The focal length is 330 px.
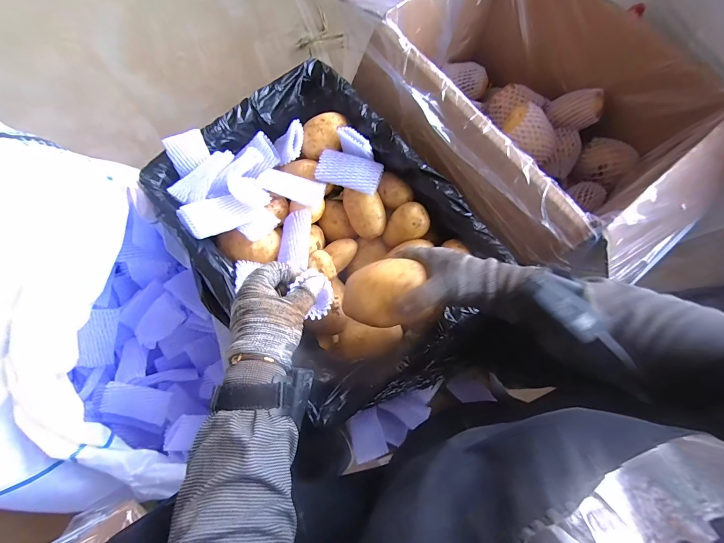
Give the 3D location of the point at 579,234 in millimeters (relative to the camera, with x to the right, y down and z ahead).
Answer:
(274, -46, 410)

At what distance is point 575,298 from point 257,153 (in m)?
0.480

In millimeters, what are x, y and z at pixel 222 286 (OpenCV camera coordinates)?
(-194, 21, 454)

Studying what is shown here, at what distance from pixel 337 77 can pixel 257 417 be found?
50.1 centimetres

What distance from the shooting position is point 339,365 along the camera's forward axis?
19.88 inches

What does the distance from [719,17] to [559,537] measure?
651 mm

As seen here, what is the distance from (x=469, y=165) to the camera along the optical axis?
1.524 ft

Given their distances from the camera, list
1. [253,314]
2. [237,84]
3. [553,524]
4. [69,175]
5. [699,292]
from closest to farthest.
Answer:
[553,524] → [253,314] → [699,292] → [69,175] → [237,84]

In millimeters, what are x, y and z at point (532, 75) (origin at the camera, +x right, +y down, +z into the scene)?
(337, -387, 643)

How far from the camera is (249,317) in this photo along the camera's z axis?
1.040 ft

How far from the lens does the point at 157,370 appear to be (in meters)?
0.611

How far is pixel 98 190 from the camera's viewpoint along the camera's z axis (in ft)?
1.829

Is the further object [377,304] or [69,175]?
[69,175]

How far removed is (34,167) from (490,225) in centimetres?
75.3

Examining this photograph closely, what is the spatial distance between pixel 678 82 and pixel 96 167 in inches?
36.07

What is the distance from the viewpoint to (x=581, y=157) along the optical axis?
23.14 inches

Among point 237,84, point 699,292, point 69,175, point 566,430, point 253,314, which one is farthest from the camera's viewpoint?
point 237,84

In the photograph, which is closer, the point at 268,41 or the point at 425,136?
the point at 425,136

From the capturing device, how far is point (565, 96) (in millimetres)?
582

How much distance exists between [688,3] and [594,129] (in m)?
0.187

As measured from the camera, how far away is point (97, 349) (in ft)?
1.887

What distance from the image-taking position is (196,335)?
0.609 m

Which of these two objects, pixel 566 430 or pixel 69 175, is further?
pixel 69 175
